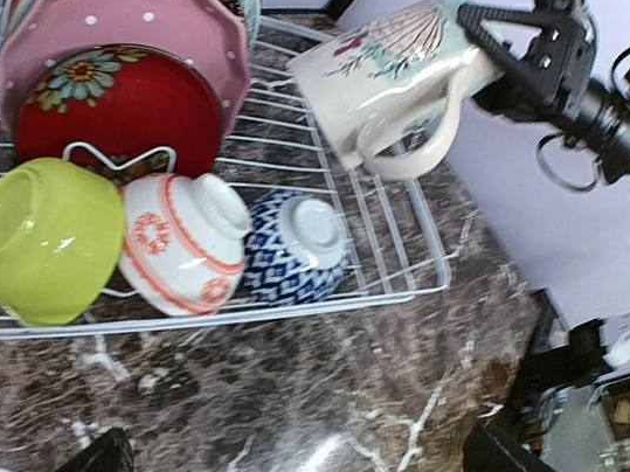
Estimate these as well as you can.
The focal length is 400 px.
depth to the red-and-white bowl at <185, 244>	22.9 cm
the lime bowl at <42, 240> distance to camera	17.6 cm
the blue-patterned bowl at <300, 244> distance to camera	32.2 cm
